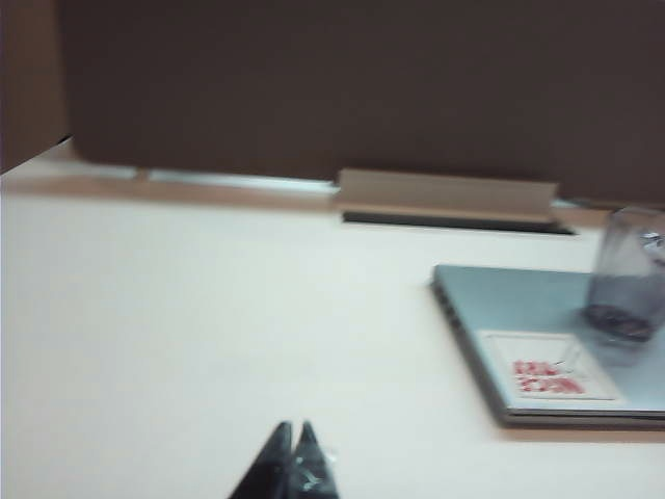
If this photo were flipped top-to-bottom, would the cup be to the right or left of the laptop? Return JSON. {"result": "right"}
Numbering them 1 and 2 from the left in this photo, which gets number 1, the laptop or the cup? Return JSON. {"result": "the laptop"}
